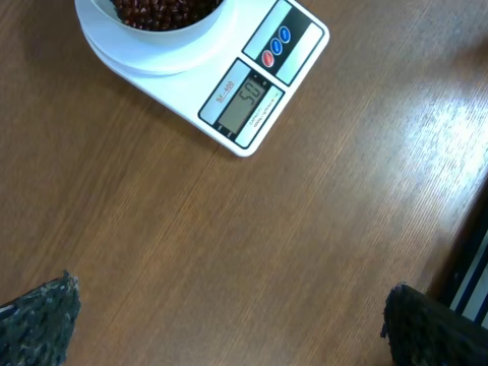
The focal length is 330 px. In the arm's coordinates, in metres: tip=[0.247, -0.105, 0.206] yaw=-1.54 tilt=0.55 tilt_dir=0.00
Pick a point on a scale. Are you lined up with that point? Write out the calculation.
Scale: at (224, 76)
Where the gripper would land: (231, 240)
Gap right in the picture ≈ -0.008 m
Gap up in the picture ≈ 0.150 m
Picture right, in the arm's axes = (cos(yaw), sin(yaw)) = (cos(-1.54), sin(-1.54)) = (0.031, -1.000)
Picture up, in the arm's axes = (-sin(yaw), cos(yaw)) = (1.000, 0.031)
Move = gap right · picture right + gap up · picture up = -0.008 · (0.031, -1.000) + 0.150 · (1.000, 0.031) = (0.150, 0.013) m
Target = tip + move = (0.247, -0.105) + (0.150, 0.013) = (0.397, -0.092) m
Distance to move = √(0.150² + 0.013²) = 0.151 m
Lined up (within 0.02 m)? 0.151 ≥ 0.02, so no
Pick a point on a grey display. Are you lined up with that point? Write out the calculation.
Grey display: at (249, 96)
Where the gripper would land: (231, 240)
Gap right in the picture ≈ 0.015 m
Gap up in the picture ≈ 0.135 m
Picture right, in the arm's axes = (cos(yaw), sin(yaw)) = (cos(-1.54), sin(-1.54)) = (0.031, -1.000)
Picture up, in the arm's axes = (-sin(yaw), cos(yaw)) = (1.000, 0.031)
Move = gap right · picture right + gap up · picture up = 0.015 · (0.031, -1.000) + 0.135 · (1.000, 0.031) = (0.135, -0.011) m
Target = tip + move = (0.247, -0.105) + (0.135, -0.011) = (0.382, -0.116) m
Distance to move = √(0.135² + (-0.011)²) = 0.135 m
Lined up (within 0.02 m)? 0.135 ≥ 0.02, so no
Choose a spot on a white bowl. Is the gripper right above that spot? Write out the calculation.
White bowl: at (181, 36)
Where the gripper would land: (231, 240)
Gap right in the picture ≈ -0.040 m
Gap up in the picture ≈ 0.158 m
Picture right, in the arm's axes = (cos(yaw), sin(yaw)) = (cos(-1.54), sin(-1.54)) = (0.031, -1.000)
Picture up, in the arm's axes = (-sin(yaw), cos(yaw)) = (1.000, 0.031)
Move = gap right · picture right + gap up · picture up = -0.040 · (0.031, -1.000) + 0.158 · (1.000, 0.031) = (0.157, 0.045) m
Target = tip + move = (0.247, -0.105) + (0.157, 0.045) = (0.404, -0.060) m
Distance to move = √(0.157² + 0.045²) = 0.163 m
Lined up (within 0.02 m)? 0.163 ≥ 0.02, so no
